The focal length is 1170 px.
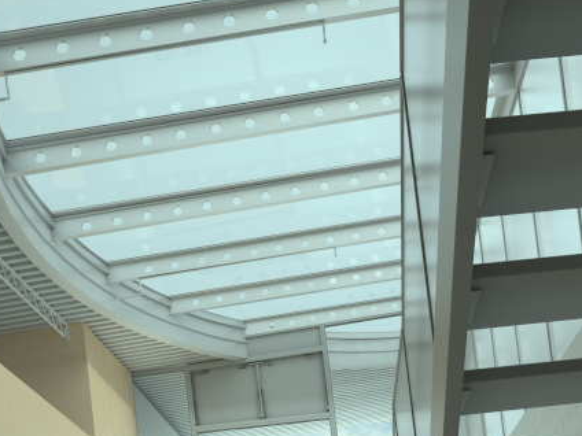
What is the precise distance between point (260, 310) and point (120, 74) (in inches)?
289

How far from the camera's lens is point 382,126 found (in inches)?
464

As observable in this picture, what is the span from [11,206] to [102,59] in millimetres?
2233

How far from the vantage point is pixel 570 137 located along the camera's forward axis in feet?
8.98

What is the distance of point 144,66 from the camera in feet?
32.9

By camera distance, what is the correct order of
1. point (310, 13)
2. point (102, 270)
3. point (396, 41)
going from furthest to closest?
point (102, 270) > point (396, 41) > point (310, 13)

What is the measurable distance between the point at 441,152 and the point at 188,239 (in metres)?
10.9

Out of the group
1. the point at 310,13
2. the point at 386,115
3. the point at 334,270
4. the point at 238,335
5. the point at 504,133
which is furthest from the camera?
the point at 238,335

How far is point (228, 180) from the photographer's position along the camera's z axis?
40.8 feet

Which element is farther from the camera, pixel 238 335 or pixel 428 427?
pixel 238 335

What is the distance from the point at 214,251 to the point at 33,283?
2.22 meters

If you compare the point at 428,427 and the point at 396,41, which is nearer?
the point at 428,427

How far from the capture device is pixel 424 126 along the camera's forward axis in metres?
3.54

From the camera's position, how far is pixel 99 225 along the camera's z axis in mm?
12536

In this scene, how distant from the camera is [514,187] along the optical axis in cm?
297

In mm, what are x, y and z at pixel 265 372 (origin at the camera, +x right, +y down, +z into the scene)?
(-398, 2152, 17205)

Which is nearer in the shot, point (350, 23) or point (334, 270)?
point (350, 23)

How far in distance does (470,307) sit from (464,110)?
34.7 inches

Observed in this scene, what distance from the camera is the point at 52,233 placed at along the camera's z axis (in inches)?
493

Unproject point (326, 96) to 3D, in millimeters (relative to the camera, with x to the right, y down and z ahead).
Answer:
(322, -985, 10990)

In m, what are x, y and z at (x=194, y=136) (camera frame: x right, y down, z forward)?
(-0.81, -0.63, 10.94)

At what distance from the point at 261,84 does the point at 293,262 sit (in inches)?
192

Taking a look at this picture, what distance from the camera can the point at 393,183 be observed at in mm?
12530
